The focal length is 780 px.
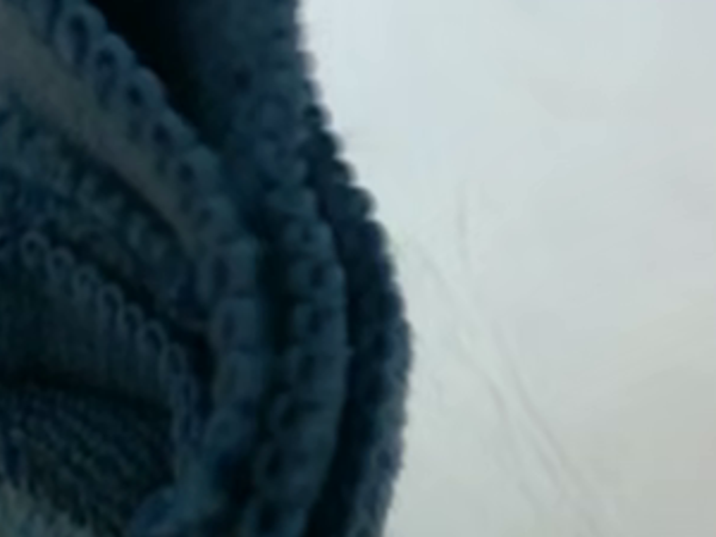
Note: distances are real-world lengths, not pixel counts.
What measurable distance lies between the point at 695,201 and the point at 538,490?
256mm

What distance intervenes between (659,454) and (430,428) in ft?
0.425

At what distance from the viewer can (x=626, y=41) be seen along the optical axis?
0.282m

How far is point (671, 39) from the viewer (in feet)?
0.923

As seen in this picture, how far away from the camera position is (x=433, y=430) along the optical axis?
19.20 inches

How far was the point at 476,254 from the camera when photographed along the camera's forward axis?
0.366m

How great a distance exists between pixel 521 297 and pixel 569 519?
0.770ft

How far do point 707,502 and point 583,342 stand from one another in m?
0.178

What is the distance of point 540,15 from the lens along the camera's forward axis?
0.910 feet

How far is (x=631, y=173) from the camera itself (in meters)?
0.323

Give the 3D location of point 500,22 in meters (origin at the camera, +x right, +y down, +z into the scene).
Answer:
(0.049, -0.087, 0.281)

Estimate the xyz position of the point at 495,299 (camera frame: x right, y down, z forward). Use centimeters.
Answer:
(6.5, 1.5, 38.7)

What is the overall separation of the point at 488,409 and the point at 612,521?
15.0cm

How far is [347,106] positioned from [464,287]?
0.375 feet

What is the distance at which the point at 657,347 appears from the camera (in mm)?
400

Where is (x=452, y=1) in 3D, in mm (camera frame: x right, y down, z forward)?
(32, -94, 277)

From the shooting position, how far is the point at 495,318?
1.305 ft

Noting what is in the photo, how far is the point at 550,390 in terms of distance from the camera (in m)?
0.435
